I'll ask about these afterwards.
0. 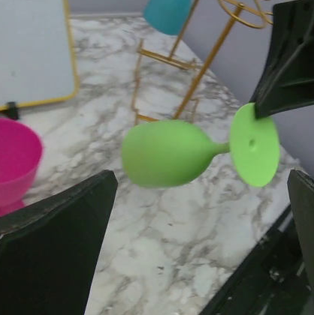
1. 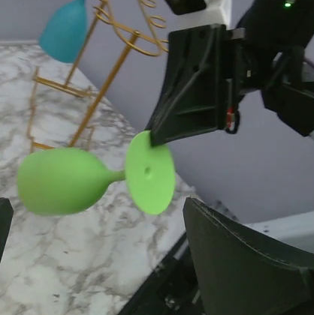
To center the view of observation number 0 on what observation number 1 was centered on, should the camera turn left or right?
Right.
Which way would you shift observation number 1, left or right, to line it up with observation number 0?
Right.
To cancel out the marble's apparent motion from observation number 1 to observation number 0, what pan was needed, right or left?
Right.
